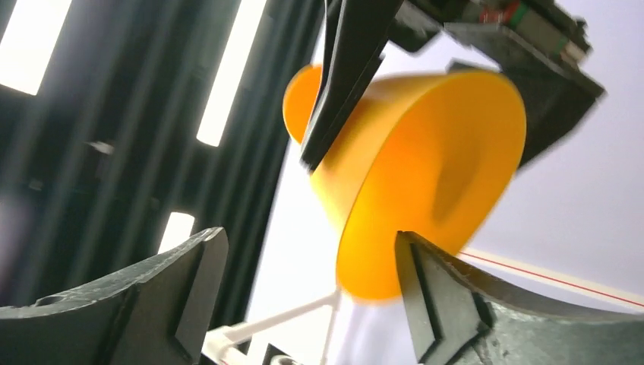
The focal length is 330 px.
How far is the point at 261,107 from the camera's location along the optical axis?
3717mm

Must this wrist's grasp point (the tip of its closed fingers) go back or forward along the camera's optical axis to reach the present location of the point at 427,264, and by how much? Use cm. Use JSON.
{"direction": "back", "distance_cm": 3.3}

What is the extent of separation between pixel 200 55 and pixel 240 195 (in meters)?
1.488

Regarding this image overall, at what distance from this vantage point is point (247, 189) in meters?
3.678

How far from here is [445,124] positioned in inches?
5.43

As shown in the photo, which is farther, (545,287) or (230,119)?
(230,119)

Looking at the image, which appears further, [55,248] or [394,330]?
[55,248]

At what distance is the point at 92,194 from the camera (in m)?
2.786

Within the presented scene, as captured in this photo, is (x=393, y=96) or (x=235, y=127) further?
(x=235, y=127)

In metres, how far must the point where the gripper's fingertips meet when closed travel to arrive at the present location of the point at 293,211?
0.931

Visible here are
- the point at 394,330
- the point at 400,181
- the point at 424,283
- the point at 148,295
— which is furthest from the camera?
the point at 394,330

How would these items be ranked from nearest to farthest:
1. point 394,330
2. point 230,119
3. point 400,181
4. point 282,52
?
point 400,181
point 394,330
point 230,119
point 282,52

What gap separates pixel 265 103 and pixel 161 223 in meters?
1.696

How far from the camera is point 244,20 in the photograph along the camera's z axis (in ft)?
11.321

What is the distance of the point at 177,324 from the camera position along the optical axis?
0.107 metres

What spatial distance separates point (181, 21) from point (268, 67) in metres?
0.978

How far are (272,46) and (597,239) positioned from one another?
12.162ft

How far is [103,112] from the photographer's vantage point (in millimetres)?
2779

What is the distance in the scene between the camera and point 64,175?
2.641m

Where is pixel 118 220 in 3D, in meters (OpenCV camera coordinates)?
(-1.903, 0.323, 2.942)

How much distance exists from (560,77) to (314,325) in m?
0.908

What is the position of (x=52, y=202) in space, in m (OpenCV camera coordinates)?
(-2.221, 0.139, 2.601)

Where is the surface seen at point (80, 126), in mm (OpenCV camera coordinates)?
(-2048, -488, 2682)

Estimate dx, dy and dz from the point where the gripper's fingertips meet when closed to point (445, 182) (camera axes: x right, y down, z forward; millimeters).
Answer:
(63, -25, 4)

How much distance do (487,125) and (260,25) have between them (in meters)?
3.927

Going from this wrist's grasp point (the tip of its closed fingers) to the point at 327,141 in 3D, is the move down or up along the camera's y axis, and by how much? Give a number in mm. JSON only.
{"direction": "up", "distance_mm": 42}

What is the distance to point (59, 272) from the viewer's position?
267.3cm
